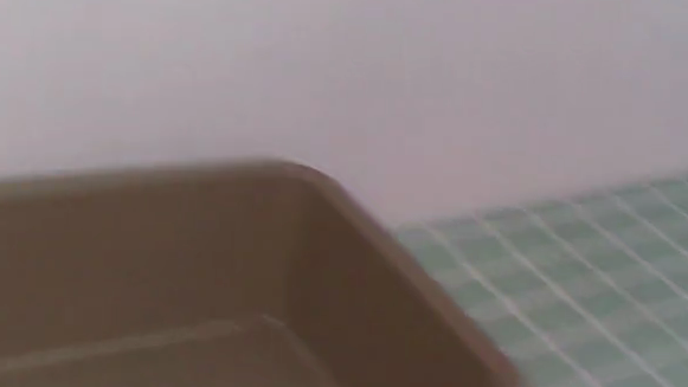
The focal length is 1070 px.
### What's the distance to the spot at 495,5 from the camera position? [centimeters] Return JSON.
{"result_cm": 67.7}

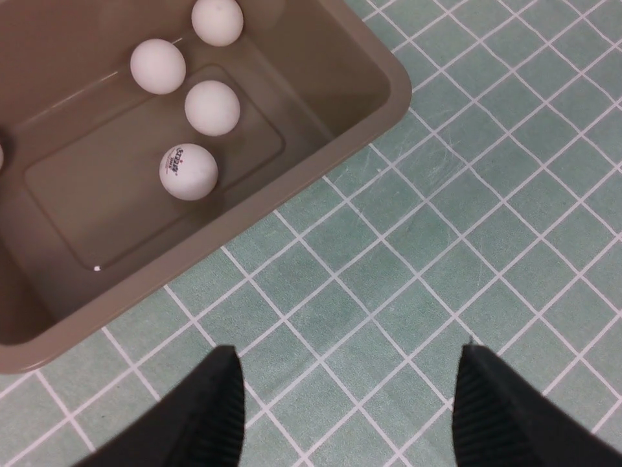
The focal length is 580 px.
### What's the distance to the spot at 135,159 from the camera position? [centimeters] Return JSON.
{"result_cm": 44.7}

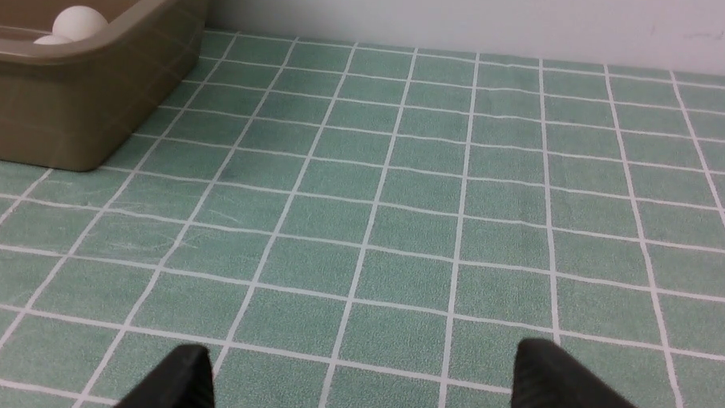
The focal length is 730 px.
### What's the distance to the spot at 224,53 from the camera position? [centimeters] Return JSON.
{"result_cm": 56.4}

